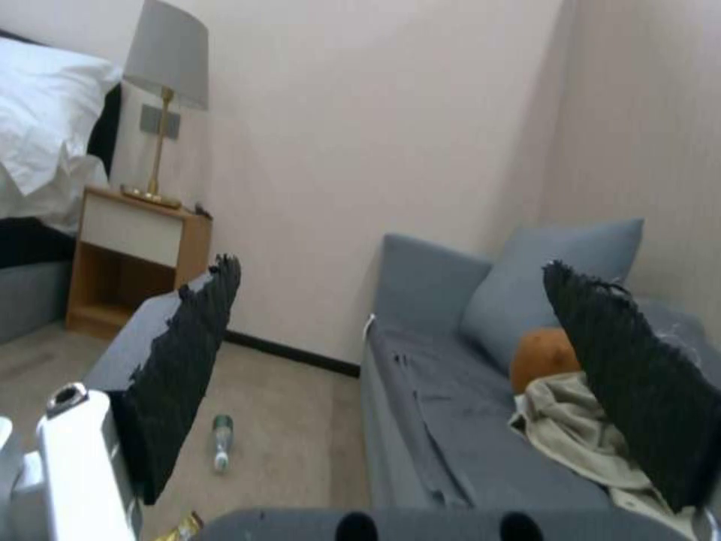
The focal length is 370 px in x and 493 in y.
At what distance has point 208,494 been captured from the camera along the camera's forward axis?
88.8 cm

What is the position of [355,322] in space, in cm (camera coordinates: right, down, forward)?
(-2.8, 18.8, 187.2)

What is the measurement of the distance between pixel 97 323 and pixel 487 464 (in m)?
1.532

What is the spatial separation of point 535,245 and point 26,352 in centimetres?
181.2

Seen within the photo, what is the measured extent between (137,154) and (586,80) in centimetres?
213.0

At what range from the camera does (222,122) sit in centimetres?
177.6

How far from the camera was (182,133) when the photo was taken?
1766 mm

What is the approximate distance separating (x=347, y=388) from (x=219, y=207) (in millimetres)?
911

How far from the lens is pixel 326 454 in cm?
119.8

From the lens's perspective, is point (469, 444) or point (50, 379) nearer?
point (469, 444)

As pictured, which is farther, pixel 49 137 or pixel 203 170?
pixel 203 170

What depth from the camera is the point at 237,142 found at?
5.859 ft

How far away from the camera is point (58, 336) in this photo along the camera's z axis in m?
1.373

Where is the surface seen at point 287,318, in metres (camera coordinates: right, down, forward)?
(-0.372, 0.168, 1.842)

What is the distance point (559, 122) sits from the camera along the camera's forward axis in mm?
1843

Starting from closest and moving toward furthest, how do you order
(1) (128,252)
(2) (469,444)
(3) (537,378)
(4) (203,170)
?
(2) (469,444), (3) (537,378), (1) (128,252), (4) (203,170)

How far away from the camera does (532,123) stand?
1.875 metres

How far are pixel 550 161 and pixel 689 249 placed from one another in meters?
0.889

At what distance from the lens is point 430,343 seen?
4.334 ft

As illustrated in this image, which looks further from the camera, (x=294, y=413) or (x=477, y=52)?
(x=477, y=52)

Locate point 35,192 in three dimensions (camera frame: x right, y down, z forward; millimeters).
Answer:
(-1038, -195, 1160)

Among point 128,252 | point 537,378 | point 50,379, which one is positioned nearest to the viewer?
point 537,378

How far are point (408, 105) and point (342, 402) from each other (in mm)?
1126
